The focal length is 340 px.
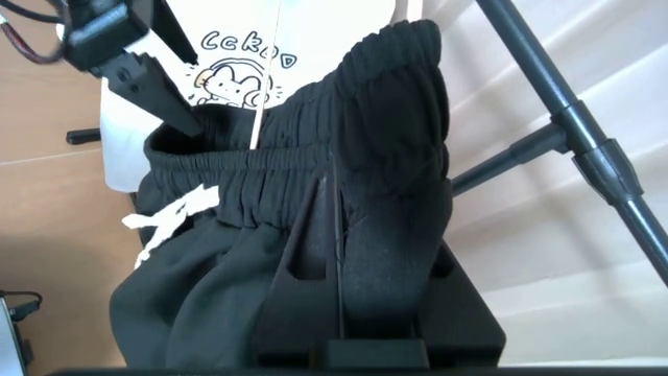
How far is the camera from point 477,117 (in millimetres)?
744

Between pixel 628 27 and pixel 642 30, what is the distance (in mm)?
20

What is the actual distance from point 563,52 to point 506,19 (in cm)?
39.7

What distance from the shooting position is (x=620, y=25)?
580mm

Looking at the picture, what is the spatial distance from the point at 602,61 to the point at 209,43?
2.387 feet

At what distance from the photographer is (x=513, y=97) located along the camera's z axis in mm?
694

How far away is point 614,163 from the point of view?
0.322 meters

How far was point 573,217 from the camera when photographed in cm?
73.8

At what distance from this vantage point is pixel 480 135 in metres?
0.742

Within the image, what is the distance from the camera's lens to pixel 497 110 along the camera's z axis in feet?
2.348

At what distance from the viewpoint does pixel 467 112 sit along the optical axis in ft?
2.489

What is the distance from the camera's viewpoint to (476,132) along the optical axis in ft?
2.452

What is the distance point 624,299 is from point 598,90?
1.491ft

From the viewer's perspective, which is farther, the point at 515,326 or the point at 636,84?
the point at 515,326

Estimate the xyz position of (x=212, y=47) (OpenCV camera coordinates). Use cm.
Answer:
(-23.0, -26.9, 63.9)

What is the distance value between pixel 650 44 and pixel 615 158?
1.355 feet

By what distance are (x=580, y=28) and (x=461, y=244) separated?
0.549 metres

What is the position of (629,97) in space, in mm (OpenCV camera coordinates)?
(526, -161, 590)

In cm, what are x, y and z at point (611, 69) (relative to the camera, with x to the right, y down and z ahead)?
(49.8, -21.3, 59.7)
